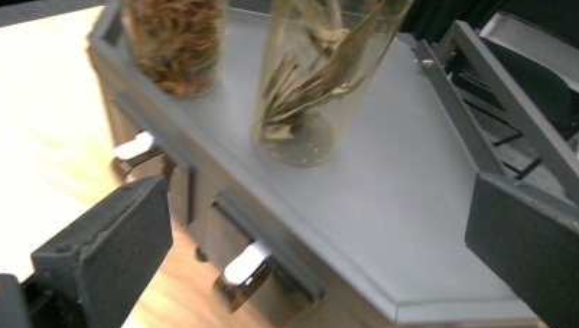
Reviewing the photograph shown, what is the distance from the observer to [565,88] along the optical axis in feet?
3.866

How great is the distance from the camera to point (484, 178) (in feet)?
0.268

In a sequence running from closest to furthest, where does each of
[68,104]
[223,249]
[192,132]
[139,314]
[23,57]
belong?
[192,132] → [223,249] → [139,314] → [68,104] → [23,57]

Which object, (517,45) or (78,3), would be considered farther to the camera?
(517,45)

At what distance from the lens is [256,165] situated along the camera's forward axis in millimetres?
204

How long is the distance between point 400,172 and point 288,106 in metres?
0.104

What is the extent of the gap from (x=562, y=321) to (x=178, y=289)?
0.859 ft

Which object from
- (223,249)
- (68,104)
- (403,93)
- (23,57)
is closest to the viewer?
(223,249)

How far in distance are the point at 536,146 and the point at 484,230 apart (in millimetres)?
170

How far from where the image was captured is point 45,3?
1.173 m

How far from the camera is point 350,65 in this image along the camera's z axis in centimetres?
15.7

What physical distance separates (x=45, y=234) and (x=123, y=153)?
0.140m

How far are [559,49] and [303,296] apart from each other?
1800 mm

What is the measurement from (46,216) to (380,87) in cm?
32.4

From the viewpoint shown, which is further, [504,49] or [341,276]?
[504,49]

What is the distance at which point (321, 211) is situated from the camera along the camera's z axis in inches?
7.62

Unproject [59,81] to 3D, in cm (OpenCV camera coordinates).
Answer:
(-27.4, -9.8, 36.9)

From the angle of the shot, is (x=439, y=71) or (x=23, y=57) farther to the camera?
(x=23, y=57)

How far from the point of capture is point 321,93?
6.69 inches

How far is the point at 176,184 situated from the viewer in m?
0.215

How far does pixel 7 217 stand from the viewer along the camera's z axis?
269mm

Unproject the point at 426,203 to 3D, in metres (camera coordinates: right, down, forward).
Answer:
(0.096, 0.027, 0.219)

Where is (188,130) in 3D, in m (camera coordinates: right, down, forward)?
(-0.058, -0.019, 0.180)
